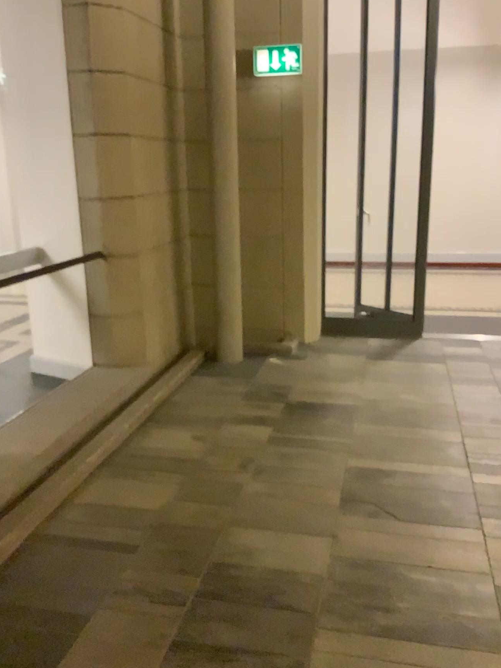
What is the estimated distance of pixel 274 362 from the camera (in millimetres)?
4811

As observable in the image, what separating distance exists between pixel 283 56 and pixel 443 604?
13.2 ft

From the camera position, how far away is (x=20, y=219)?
4.40 meters

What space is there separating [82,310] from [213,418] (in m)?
1.28

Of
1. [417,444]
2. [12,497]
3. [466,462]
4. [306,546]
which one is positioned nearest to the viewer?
[306,546]

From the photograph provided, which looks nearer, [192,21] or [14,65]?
[14,65]

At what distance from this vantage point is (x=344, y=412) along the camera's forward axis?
3848 mm

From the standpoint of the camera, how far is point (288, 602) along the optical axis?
2211 millimetres

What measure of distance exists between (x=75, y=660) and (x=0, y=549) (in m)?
0.67

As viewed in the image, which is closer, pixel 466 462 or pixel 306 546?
pixel 306 546

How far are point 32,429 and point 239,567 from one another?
1509 mm

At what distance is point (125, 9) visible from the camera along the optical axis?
3.95 meters

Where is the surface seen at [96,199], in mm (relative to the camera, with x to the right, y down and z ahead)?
(-1029, -898, 4172)

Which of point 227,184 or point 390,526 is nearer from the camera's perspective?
point 390,526

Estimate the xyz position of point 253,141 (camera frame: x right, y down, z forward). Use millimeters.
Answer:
(28, -1529, 4939)

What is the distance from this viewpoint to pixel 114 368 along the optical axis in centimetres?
445

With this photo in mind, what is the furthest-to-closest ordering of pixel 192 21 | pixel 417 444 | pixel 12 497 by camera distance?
pixel 192 21 → pixel 417 444 → pixel 12 497

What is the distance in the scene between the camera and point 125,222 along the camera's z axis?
4260 millimetres

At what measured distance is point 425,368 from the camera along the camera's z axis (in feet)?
15.1

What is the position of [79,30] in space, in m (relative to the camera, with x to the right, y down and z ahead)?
(-1.07, -1.89, 3.87)

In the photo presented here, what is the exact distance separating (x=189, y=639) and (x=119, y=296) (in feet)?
8.94

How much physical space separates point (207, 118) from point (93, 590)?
10.9 feet

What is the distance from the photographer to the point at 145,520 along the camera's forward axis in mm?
2732
